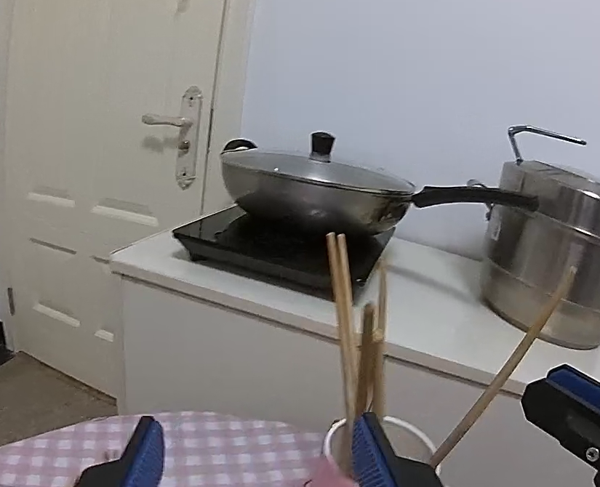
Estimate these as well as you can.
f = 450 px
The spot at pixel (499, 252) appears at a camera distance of 24.7 in.
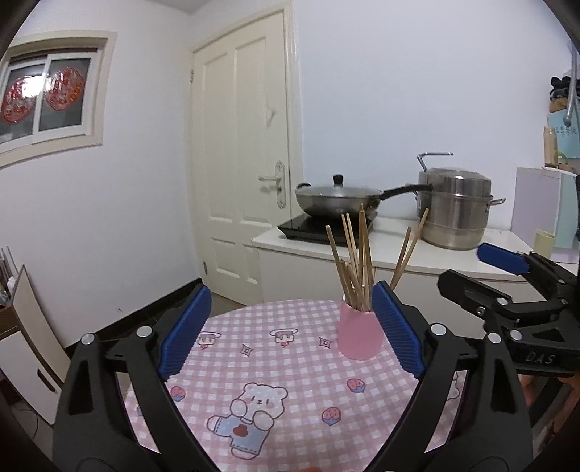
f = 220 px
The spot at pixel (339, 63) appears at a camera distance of 33.9 in.
